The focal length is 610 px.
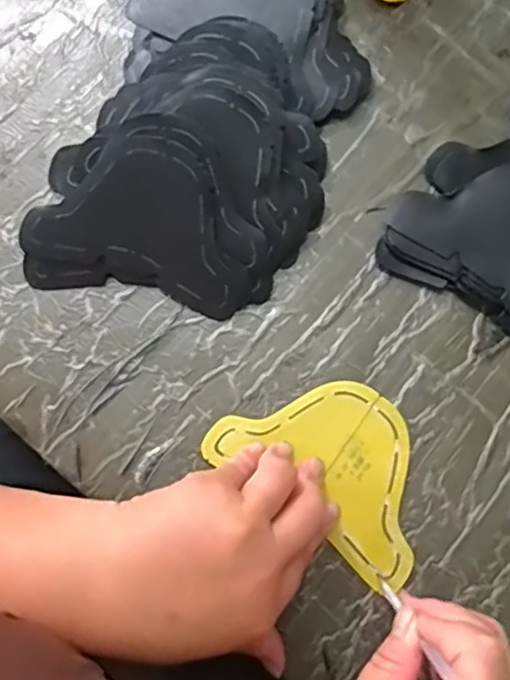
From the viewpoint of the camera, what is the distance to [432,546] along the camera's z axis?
355 mm

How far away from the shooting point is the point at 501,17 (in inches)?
15.85

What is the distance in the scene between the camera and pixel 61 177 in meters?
0.373

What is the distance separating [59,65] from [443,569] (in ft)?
1.306

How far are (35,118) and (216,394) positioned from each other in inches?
8.56

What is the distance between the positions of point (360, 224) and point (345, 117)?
74mm

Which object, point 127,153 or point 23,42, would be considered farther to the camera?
point 23,42

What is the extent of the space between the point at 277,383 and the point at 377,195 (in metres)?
0.138

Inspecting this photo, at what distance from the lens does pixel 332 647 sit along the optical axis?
1.140 ft

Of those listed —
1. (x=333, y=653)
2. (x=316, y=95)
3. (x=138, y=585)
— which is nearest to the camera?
(x=138, y=585)

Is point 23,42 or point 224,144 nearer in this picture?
point 224,144

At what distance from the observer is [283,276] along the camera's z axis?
38.1cm

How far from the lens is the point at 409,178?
15.29 inches

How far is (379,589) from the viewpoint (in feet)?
1.144

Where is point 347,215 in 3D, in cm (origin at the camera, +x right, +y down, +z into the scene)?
(6.0, -8.1, 38.6)

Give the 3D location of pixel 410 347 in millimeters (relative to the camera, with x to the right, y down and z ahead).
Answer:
(96, 4, 373)

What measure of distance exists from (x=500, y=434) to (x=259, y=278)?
0.565ft

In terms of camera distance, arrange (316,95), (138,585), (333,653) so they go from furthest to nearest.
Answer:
1. (316,95)
2. (333,653)
3. (138,585)

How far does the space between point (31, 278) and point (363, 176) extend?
219 millimetres

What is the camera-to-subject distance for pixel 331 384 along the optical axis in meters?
0.369

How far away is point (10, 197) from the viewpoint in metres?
0.389

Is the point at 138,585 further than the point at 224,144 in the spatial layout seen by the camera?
No

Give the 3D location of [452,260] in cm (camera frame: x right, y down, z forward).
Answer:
(12.1, -4.9, 36.7)
